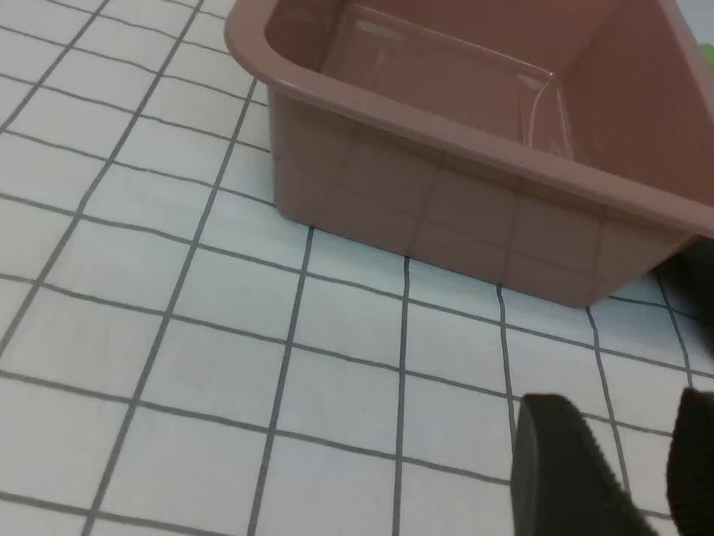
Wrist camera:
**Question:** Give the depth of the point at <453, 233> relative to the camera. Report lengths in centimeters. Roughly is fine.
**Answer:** 30

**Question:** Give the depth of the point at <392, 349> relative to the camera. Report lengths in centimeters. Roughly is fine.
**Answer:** 28

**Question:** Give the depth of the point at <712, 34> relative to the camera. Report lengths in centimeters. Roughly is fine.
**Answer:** 61

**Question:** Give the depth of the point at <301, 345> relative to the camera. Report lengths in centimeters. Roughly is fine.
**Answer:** 27

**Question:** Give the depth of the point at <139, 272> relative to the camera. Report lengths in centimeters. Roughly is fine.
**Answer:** 27

